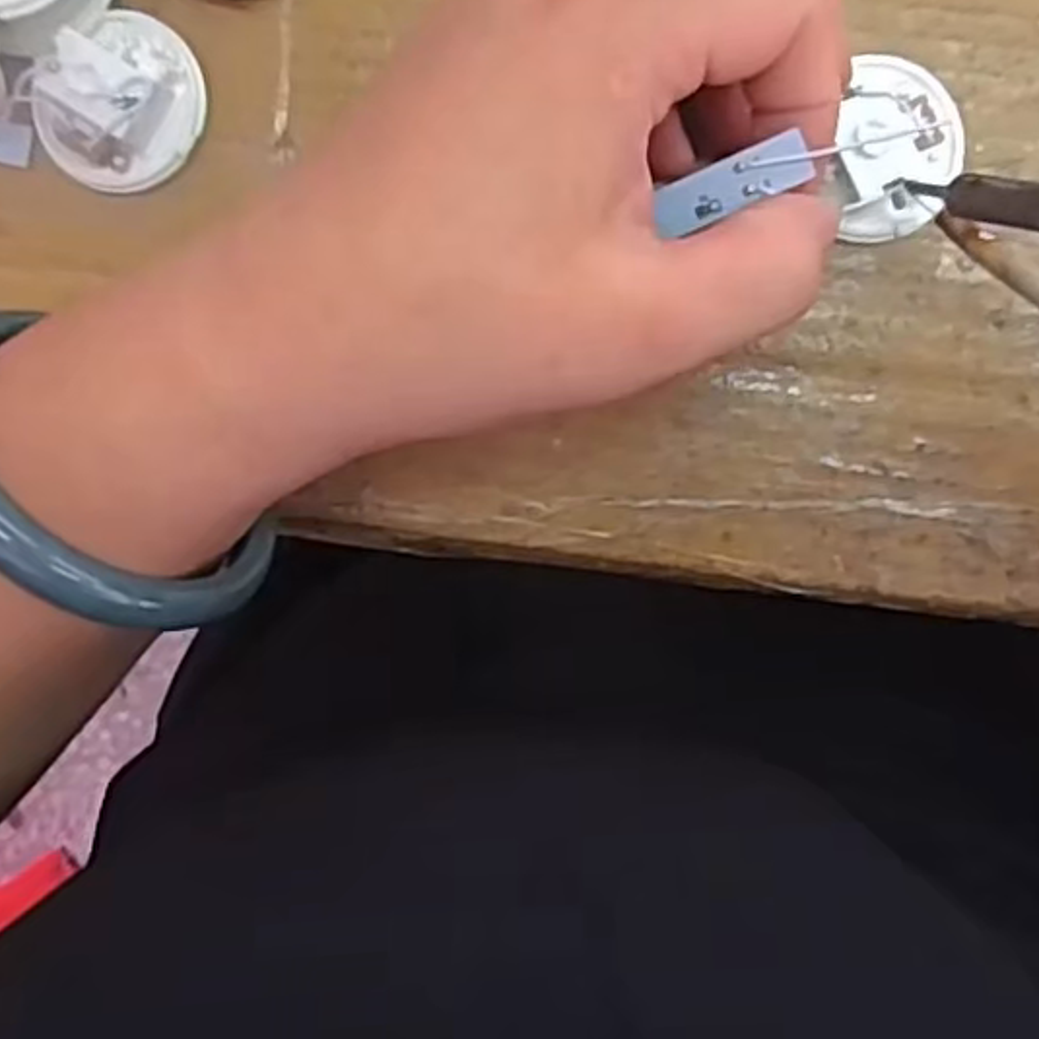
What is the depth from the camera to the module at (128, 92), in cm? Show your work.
Edge pixels: (117, 9), (117, 196)
Real size parallel to the image plane ≈ 4.1 cm
Size in pixels = 196 - 9 = 187 px
Focal length ≈ 1140 px
Depth = focal length · real size / size in pixels = 1140 · 4.1 / 187 = 25.0 cm
